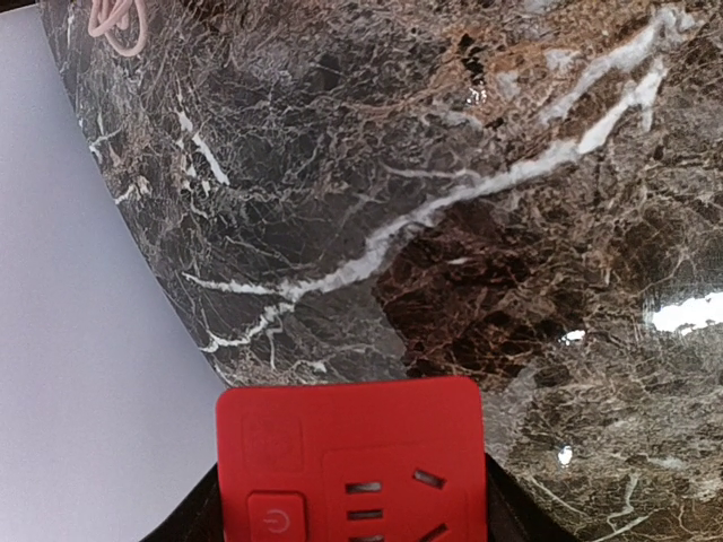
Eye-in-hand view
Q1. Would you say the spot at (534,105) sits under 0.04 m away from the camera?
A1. no

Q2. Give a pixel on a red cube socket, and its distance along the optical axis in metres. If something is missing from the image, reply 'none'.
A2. (350,452), 0.074 m

